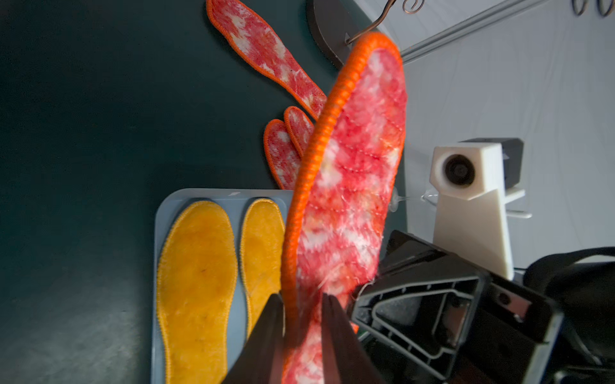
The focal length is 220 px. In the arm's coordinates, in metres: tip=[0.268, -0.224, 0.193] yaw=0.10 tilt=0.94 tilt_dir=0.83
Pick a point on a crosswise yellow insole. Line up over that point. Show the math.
Crosswise yellow insole: pixel (197, 266)
Where the gripper would land: (304, 307)
Error right in the image ≈ 0.015 m, ignoring height (the point only appears left of the landing spot because of the viewpoint)
Error up in the image ≈ -0.014 m, ignoring height (the point only appears above the landing spot because of the viewpoint)
Image right, in the arm's axes = (cos(yaw), sin(yaw)) = (cos(0.10), sin(0.10)) = (0.995, 0.100)
Image up, in the arm's axes = (-sin(yaw), cos(yaw)) = (-0.100, 0.995)
Move = error right * image right + error up * image up = 0.015 * (0.995, 0.100) + (-0.014) * (-0.100, 0.995) = (0.016, -0.012) m
Target = tip + move = (0.268, -0.224) + (0.016, -0.012) = (0.284, -0.236) m
Distance to move = sqrt(0.016^2 + (-0.012)^2) = 0.02000 m
Already lined up (within 0.02 m)? 0.02000 >= 0.02, so no
